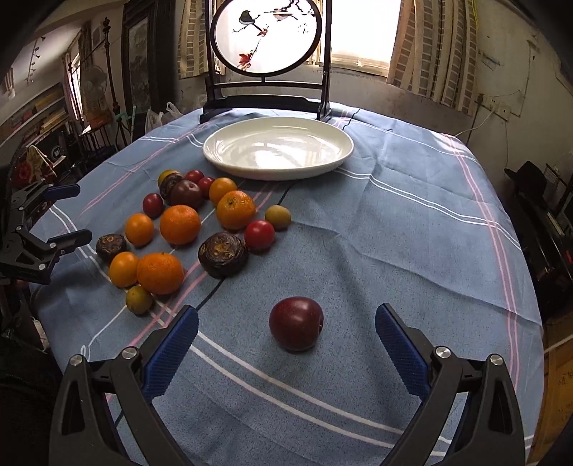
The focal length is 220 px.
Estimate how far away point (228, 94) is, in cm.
122.1
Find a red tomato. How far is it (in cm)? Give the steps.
Location: (259, 233)
Edges: (244, 235), (274, 235)
Size in the image = 274 - 244 = 30 px
Physical size ≈ 2.9 cm
Depth = focal length × physical size / size in the image = 220 × 2.9 / 30 = 21.3 cm
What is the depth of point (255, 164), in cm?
33.2
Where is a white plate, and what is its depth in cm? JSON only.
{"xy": [267, 148], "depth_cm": 37.5}
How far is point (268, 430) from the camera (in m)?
0.109
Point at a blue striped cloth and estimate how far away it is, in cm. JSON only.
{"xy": [410, 227], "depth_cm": 24.7}
